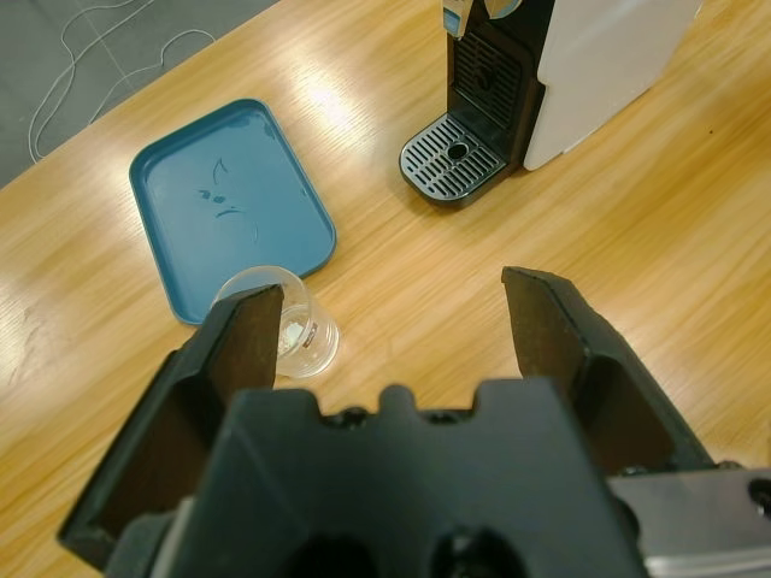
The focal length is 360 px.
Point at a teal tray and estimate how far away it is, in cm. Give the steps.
Pixel: (229, 199)
Opposite edges: (149, 243), (303, 172)
Apparent size = √((303 - 149)² + (243 - 172)²) = 170 px
True size ≈ 17.2 cm
Distance from the camera = focal length × true size / apparent size = 360 × 17.2 / 170 = 36.4 cm
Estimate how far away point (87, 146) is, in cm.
42.6
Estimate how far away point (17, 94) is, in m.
1.700
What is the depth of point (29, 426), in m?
0.325
